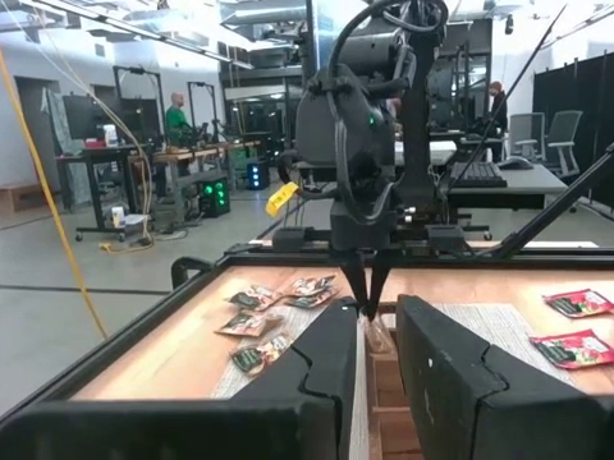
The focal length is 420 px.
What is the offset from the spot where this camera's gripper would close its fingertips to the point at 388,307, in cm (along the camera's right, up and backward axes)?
(8.5, -7.7, -40.5)

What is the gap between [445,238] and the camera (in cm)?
38.0

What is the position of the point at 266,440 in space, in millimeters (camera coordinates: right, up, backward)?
(-3, -18, -35)

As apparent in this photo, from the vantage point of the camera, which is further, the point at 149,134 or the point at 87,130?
the point at 149,134

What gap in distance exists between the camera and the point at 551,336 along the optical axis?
0.47 m

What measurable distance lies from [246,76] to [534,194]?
5.23 meters

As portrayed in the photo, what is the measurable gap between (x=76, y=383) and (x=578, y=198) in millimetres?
753

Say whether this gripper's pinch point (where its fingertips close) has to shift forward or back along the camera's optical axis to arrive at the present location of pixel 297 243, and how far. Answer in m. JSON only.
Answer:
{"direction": "forward", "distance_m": 0.304}

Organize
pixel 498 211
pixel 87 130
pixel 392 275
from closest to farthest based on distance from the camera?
pixel 392 275
pixel 498 211
pixel 87 130

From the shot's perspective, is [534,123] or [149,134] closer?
[534,123]

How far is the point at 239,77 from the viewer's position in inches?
224.78

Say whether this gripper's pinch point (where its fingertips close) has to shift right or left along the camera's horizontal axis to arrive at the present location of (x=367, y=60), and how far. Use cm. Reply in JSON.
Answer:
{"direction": "right", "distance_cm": 3.8}

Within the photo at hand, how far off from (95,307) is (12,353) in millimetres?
594

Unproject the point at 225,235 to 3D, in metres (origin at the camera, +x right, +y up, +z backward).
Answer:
(-0.865, -0.062, -4.529)

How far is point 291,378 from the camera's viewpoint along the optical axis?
63 mm

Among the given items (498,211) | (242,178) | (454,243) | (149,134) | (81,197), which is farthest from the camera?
(242,178)

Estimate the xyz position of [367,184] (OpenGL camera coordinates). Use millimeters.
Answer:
(53, 40, -359)

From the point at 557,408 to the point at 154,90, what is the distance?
5817 millimetres

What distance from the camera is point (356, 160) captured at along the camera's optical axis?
332mm

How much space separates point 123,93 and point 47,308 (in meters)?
2.92

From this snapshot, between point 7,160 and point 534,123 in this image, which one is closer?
point 534,123

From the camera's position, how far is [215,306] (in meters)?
0.64

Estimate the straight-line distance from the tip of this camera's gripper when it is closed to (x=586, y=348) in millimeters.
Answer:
452

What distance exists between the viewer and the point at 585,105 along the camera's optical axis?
389.7cm

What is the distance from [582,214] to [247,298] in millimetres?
4129

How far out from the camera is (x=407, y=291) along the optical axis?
637 millimetres

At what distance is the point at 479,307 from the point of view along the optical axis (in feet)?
1.86
